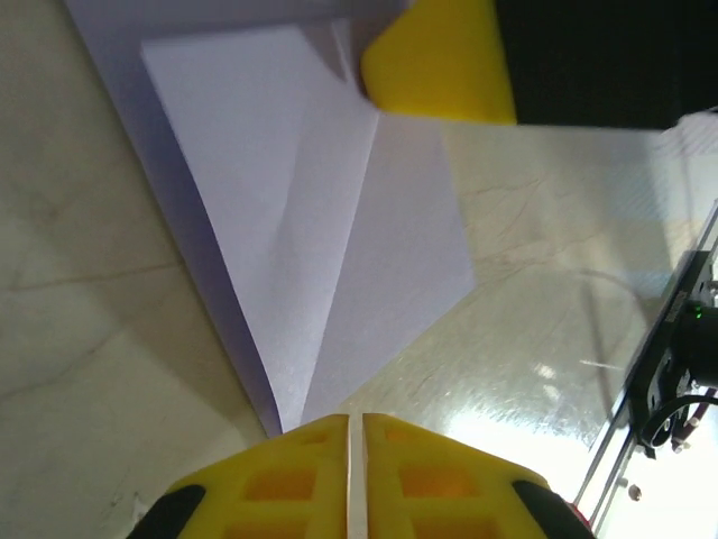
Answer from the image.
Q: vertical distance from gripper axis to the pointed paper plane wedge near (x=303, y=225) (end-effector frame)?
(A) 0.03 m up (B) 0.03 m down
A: (A)
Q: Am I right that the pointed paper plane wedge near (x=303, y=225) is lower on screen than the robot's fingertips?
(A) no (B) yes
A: (A)
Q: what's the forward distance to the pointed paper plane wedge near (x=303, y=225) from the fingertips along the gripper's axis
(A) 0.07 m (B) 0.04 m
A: (B)
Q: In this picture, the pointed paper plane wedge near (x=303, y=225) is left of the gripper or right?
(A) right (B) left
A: (B)
